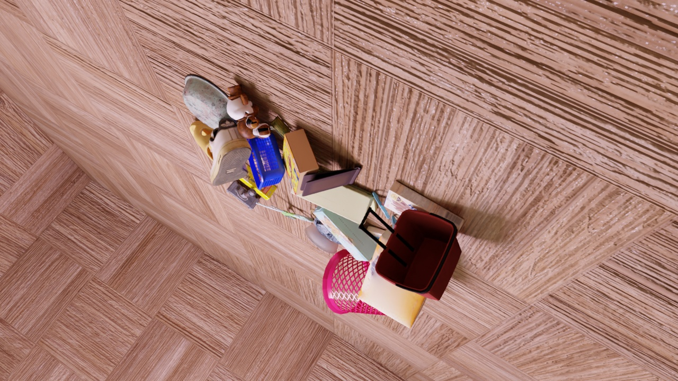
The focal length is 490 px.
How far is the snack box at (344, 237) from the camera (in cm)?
118.6
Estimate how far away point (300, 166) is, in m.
0.983
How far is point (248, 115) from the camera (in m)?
0.938
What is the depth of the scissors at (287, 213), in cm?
139.0
